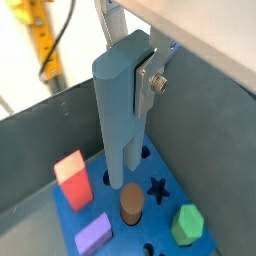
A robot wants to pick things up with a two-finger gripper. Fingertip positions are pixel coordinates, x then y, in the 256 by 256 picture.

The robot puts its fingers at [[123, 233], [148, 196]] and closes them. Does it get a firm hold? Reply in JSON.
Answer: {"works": true}

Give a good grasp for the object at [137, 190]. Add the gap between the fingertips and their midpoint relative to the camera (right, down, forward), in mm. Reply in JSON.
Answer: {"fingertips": [[114, 201], [147, 211]], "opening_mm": 61, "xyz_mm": [11, 106, 282]}

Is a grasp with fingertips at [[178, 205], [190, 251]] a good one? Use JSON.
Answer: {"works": true}

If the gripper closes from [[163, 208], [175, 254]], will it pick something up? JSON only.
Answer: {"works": false, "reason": "slips"}

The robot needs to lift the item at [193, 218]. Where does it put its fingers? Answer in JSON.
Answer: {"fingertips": [[172, 205], [197, 250]]}

